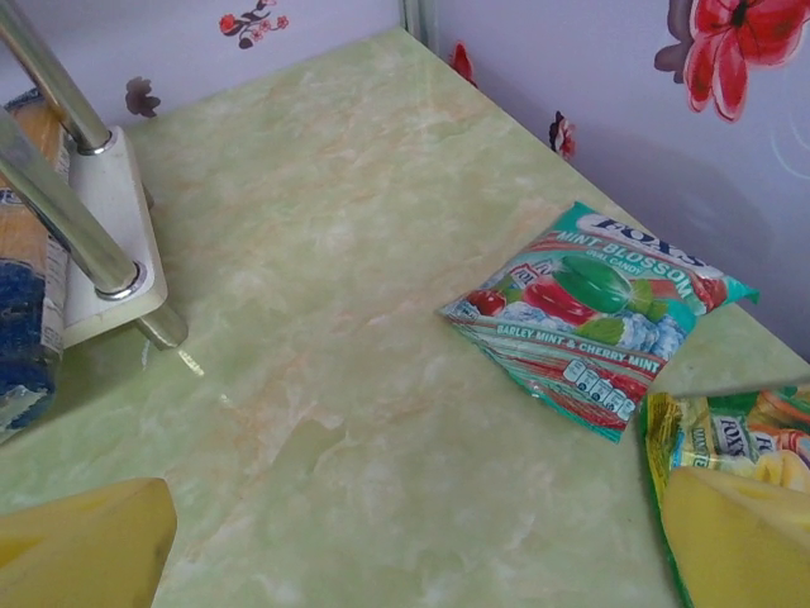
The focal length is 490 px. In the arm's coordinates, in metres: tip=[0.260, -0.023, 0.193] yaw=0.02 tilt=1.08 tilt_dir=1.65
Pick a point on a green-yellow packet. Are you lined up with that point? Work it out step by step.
Green-yellow packet: at (734, 437)
Going straight down, the gripper lands at: (463, 601)
Gap right in the picture ≈ 0.142 m
Gap up in the picture ≈ 0.065 m
Picture right, in the arm's axes = (cos(yaw), sin(yaw)) = (cos(0.02), sin(0.02)) = (1.000, 0.020)
Picture up, in the arm's axes = (-sin(yaw), cos(yaw)) = (-0.020, 1.000)
Move = gap right × picture right + gap up × picture up = 0.142 × (1.000, 0.020) + 0.065 × (-0.020, 1.000) = (0.141, 0.068) m
Goal = tip + move = (0.260, -0.023) + (0.141, 0.068) = (0.401, 0.045) m
Distance to move = √(0.141² + 0.068²) = 0.157 m
Lined up (within 0.02 m)? 0.157 ≥ 0.02, so no
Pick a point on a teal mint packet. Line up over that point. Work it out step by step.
Teal mint packet: at (595, 310)
Going straight down, the gripper lands at: (463, 601)
Gap right in the picture ≈ 0.088 m
Gap up in the picture ≈ 0.138 m
Picture right, in the arm's axes = (cos(yaw), sin(yaw)) = (cos(0.02), sin(0.02)) = (1.000, 0.020)
Picture up, in the arm's axes = (-sin(yaw), cos(yaw)) = (-0.020, 1.000)
Move = gap right × picture right + gap up × picture up = 0.088 × (1.000, 0.020) + 0.138 × (-0.020, 1.000) = (0.085, 0.140) m
Goal = tip + move = (0.260, -0.023) + (0.085, 0.140) = (0.345, 0.117) m
Distance to move = √(0.085² + 0.140²) = 0.164 m
Lined up already (within 0.02 m)? 0.164 ≥ 0.02, so no
